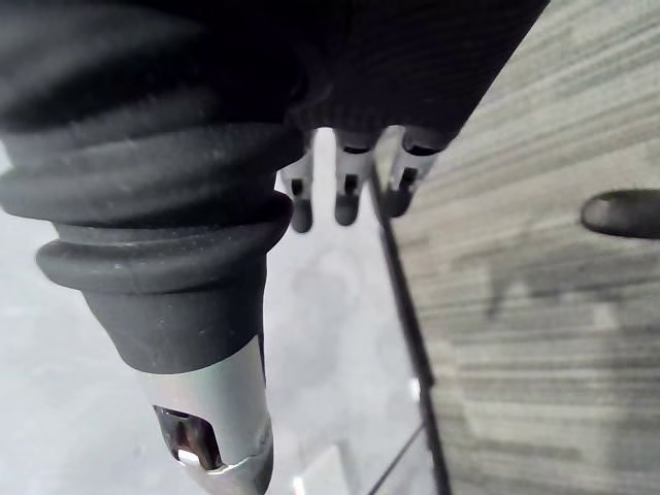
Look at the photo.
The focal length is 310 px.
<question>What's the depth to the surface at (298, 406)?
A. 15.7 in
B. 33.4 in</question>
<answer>A</answer>
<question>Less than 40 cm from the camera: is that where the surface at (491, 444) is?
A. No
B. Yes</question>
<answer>A</answer>
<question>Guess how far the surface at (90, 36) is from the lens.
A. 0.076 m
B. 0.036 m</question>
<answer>B</answer>
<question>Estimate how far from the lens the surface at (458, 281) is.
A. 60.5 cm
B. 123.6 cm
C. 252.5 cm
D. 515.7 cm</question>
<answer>A</answer>
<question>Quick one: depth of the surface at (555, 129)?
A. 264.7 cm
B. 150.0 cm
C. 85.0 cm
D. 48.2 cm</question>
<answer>D</answer>
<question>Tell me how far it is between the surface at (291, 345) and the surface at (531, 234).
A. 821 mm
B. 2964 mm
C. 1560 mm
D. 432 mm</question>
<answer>D</answer>
